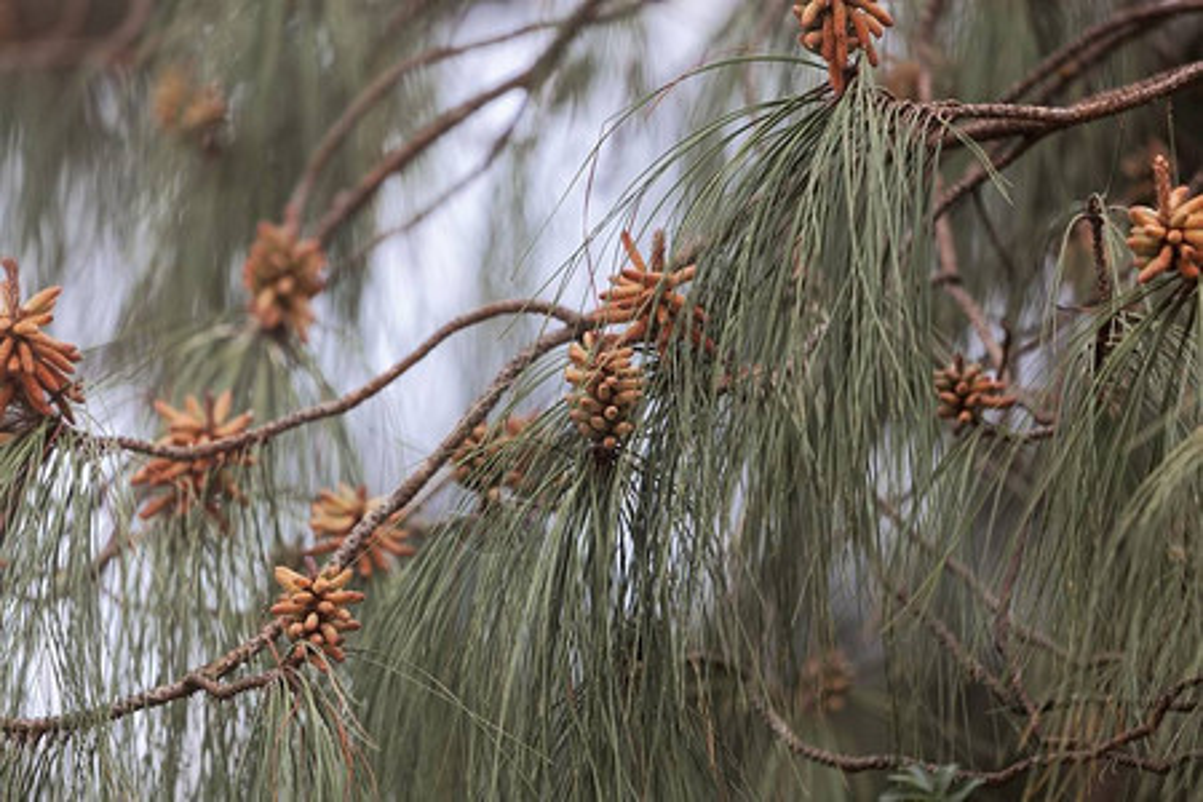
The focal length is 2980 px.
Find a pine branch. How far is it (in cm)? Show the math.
Location: (351, 396)
Endpoints: (100, 445), (560, 306)
Apparent size = √((560 − 100)² + (445 − 306)²) = 481 px
Physical size ≈ 23.6 cm
Depth = focal length × physical size / apparent size = 2980 × 23.6 / 481 = 146.2 cm
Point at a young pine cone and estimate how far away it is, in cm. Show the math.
Location: (196, 471)
Endpoints: (172, 511), (225, 391)
Apparent size = √((225 − 172)² + (511 − 391)²) = 131 px
Physical size ≈ 6.6 cm
Depth = focal length × physical size / apparent size = 2980 × 6.6 / 131 = 150.1 cm
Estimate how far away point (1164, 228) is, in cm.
122.7
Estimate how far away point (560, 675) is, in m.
1.305
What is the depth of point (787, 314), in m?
1.291
